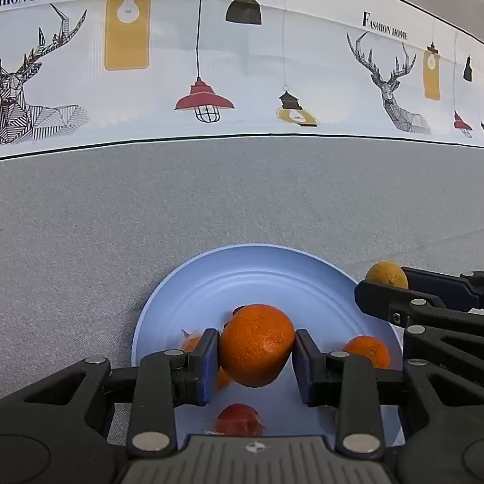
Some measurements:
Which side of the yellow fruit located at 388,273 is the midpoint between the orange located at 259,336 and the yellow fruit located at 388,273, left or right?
left
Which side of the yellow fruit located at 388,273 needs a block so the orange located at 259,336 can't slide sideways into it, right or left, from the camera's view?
left
